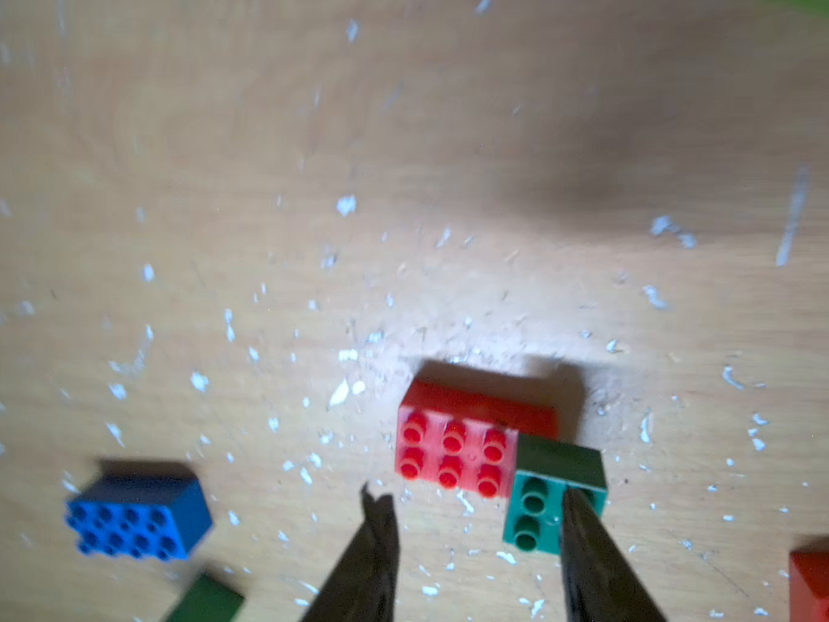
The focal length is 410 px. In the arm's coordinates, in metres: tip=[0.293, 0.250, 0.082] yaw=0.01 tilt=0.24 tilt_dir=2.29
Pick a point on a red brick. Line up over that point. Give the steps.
Red brick: pixel (466, 451)
Going straight down, the gripper lands at: (500, 359)
Error right in the image ≈ -0.011 m
Error up in the image ≈ -0.027 m
Image right, in the arm's axes = (cos(yaw), sin(yaw)) = (cos(0.01), sin(0.01)) = (1.000, 0.010)
Image up, in the arm's axes = (-sin(yaw), cos(yaw)) = (-0.010, 1.000)
Move = error right × image right + error up × image up = -0.011 × (1.000, 0.010) + (-0.027) × (-0.010, 1.000) = (-0.011, -0.027) m
New position = tip + move = (0.293, 0.250) + (-0.011, -0.027) = (0.282, 0.223) m
Length of the move = √((-0.011)² + (-0.027)²) = 0.029 m
Lined up before moving (within 0.02 m)? 0.029 ≥ 0.02, so no
